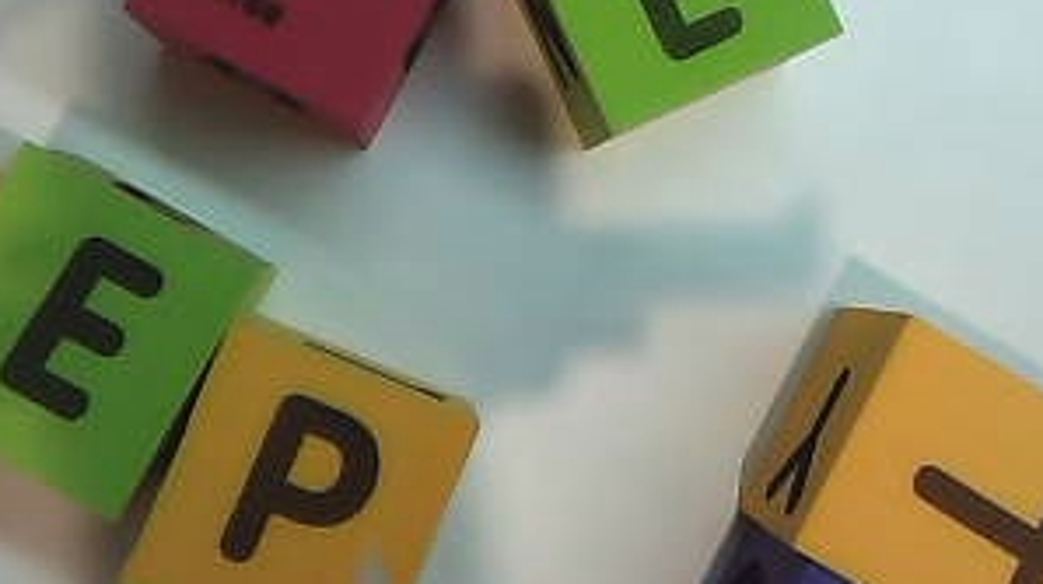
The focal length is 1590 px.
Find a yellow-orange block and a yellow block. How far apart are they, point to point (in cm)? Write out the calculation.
Yellow-orange block: at (313, 477), depth ≈ 29.0 cm
Yellow block: at (936, 477), depth ≈ 30.2 cm
Gap across the image ≈ 11.6 cm
Depth gap = 30.2 − 29.0 = 1.2 cm
Straight-line distance = √(gap across the image² + depth gap²) = √(11.6² + 1.2²) = 11.7 cm
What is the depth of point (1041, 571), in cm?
30.3
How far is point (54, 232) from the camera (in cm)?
29.0
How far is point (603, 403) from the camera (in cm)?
34.8
